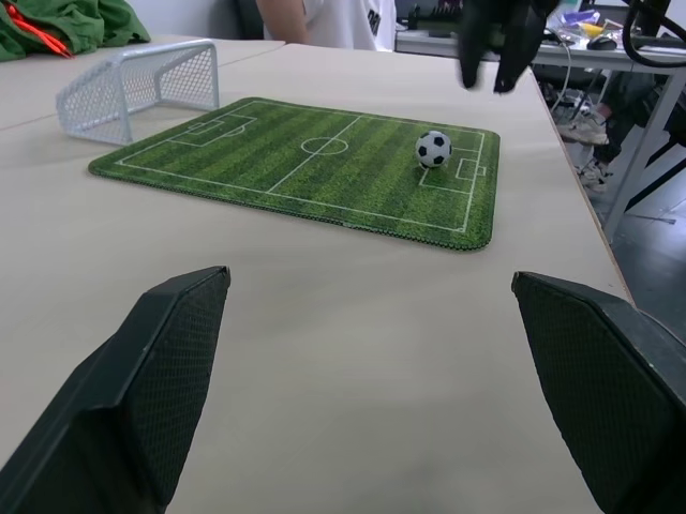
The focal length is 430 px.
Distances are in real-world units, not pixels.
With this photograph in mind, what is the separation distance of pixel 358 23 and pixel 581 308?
1132 millimetres

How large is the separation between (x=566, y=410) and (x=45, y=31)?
2.338ft

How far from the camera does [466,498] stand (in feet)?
0.321

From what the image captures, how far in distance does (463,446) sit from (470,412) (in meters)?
0.011

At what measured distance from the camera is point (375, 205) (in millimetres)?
220

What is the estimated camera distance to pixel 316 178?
247 mm

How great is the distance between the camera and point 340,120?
348mm

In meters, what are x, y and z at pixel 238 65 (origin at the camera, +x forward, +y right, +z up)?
(0.538, -0.133, 0.249)

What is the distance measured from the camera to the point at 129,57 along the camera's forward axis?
0.258 m

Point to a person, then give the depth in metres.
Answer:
[323,21], 1.017 metres

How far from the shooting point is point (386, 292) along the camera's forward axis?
162 mm

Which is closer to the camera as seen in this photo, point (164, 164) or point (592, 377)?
point (592, 377)

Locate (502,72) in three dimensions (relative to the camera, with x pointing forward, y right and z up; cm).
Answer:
(21.7, 8.3, 9.8)

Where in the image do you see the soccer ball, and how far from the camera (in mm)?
[434, 148], 255 mm

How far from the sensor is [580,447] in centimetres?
7.4

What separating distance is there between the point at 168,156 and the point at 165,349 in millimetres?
229

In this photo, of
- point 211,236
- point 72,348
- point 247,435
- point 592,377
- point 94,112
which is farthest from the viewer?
point 94,112

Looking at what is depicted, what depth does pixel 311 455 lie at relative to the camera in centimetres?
10.6

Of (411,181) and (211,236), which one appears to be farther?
(411,181)
